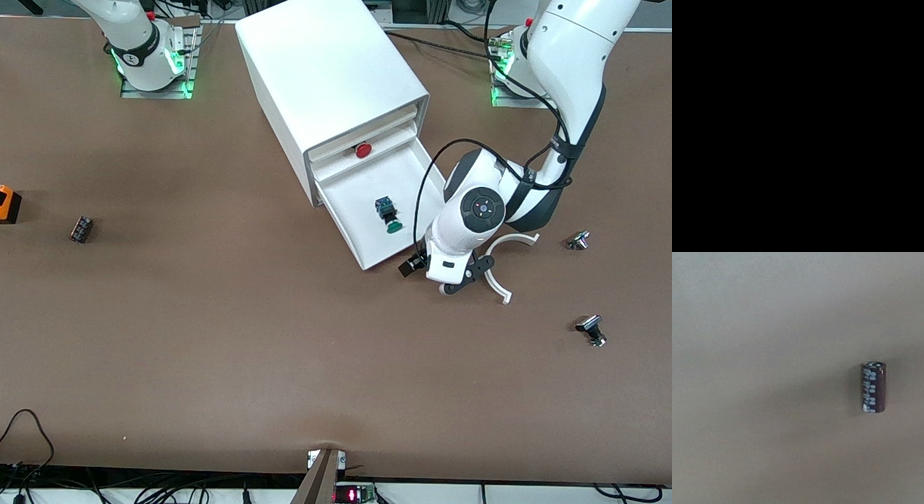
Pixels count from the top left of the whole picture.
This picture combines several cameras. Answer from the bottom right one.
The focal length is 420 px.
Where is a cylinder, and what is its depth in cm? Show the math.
Pixel: (874, 387)
Edge pixels: (873, 361), (873, 412)
Apparent span = 412 − 361 = 51 px
Real span ≈ 6.5 cm
Depth = focal length × real span / apparent span = 420 × 6.5 / 51 = 53.5 cm
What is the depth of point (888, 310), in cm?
52.9
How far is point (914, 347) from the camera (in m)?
0.54
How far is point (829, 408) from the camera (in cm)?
56.1
